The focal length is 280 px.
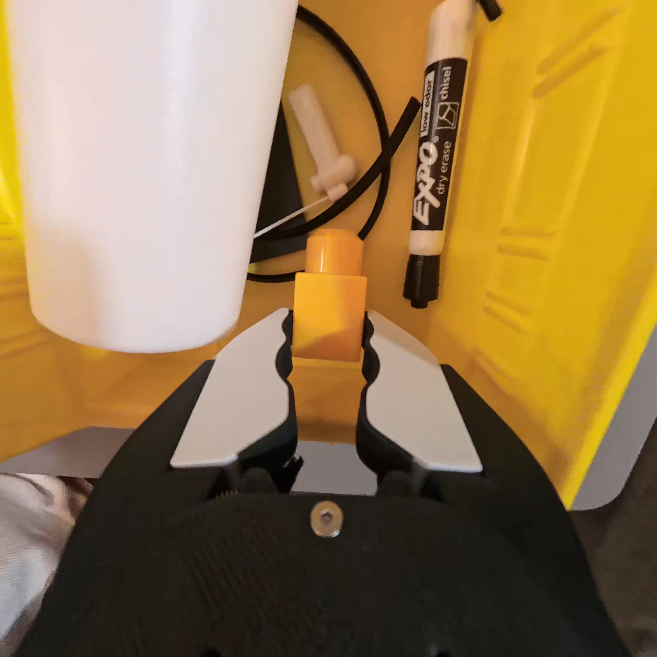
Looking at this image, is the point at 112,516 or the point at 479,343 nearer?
the point at 112,516

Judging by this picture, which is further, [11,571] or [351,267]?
[11,571]

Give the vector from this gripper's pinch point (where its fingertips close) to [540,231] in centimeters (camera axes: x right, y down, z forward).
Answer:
(6.2, -2.1, -6.6)

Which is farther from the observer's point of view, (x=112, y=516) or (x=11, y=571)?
(x=11, y=571)

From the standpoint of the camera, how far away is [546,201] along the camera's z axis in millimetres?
78

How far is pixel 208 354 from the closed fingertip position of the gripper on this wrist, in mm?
91

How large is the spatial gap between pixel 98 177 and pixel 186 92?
0.034 meters

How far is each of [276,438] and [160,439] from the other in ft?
0.092

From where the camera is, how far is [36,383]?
12.5cm

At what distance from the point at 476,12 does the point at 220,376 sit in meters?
0.165

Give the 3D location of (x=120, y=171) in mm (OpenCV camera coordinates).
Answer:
(-59, -44, 78)

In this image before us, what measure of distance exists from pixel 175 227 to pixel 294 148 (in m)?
0.084

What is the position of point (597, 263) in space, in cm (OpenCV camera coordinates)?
(6.2, -1.5, 6.3)

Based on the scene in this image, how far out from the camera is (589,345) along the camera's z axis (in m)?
0.066

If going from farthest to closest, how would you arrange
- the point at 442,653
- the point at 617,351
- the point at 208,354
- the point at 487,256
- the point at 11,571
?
1. the point at 11,571
2. the point at 208,354
3. the point at 487,256
4. the point at 617,351
5. the point at 442,653

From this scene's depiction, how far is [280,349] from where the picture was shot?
0.327 ft

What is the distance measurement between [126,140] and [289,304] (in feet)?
0.337

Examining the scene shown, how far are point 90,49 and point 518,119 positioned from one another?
123 mm

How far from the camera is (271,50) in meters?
0.087

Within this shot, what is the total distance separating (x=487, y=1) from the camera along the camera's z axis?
97 mm

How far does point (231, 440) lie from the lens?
6.8 cm

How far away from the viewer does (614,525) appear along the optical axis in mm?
1105

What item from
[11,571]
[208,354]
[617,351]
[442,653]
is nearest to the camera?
[442,653]

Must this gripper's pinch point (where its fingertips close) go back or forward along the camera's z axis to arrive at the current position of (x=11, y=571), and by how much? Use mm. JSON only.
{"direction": "forward", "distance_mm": 110}

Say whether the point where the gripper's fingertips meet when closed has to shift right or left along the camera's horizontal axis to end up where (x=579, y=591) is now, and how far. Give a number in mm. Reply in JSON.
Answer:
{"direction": "right", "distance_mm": 42}

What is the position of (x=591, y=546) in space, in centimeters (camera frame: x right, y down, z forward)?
(109.1, 90.7, 114.5)

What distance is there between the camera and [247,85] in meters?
0.085
